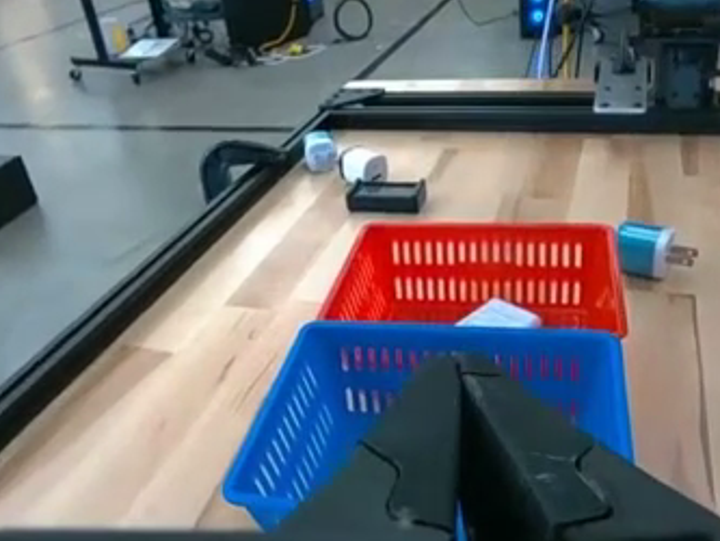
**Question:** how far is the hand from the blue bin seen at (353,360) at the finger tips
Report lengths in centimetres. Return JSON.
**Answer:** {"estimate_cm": 24.8}

